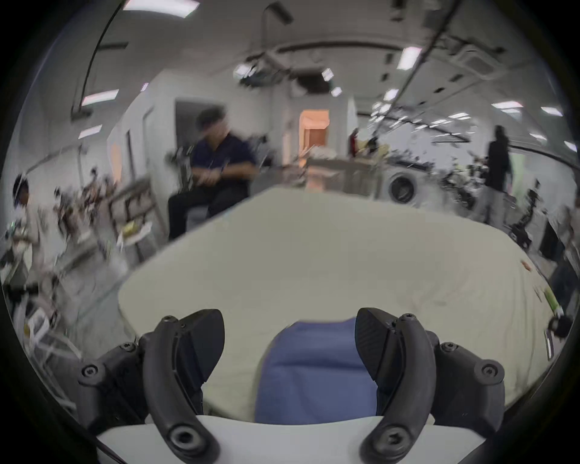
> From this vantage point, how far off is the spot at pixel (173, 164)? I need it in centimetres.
Looks like 331.1 centimetres.
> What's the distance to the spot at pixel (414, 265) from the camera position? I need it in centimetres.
It's roughly 44.7 centimetres from the lens.
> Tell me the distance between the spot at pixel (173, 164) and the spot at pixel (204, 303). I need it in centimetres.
The distance is about 434.9 centimetres.
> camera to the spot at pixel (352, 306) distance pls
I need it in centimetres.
It's 34.8 centimetres away.
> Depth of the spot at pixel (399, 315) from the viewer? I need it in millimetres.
About 307 millimetres.
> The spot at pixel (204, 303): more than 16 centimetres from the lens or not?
Yes
